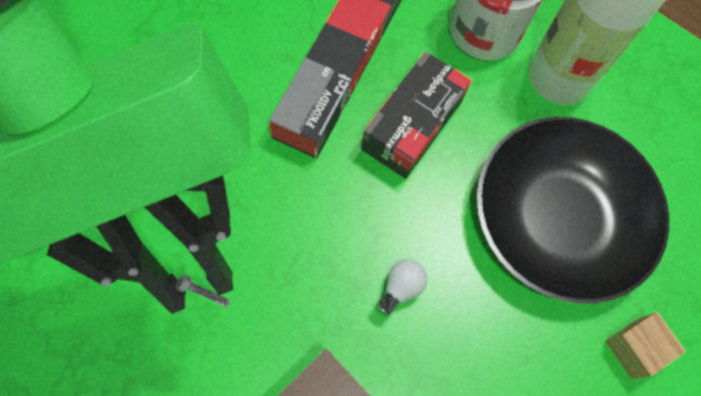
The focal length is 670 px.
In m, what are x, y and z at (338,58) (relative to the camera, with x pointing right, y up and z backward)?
(-0.010, 0.112, -0.530)

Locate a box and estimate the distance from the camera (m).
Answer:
[340,54], 0.531 m

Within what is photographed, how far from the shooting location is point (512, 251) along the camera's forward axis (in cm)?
50.9

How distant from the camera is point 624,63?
583mm

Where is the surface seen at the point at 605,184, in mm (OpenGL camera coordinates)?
(209, 11, -537)

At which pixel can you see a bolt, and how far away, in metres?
[186, 284], 0.363 metres

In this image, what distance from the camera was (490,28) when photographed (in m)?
0.526

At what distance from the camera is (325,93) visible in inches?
20.45

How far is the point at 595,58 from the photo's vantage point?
49.3 cm

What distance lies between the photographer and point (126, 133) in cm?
27.1

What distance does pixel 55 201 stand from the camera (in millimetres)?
287

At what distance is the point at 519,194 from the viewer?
534mm

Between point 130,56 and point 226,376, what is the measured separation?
26.5cm
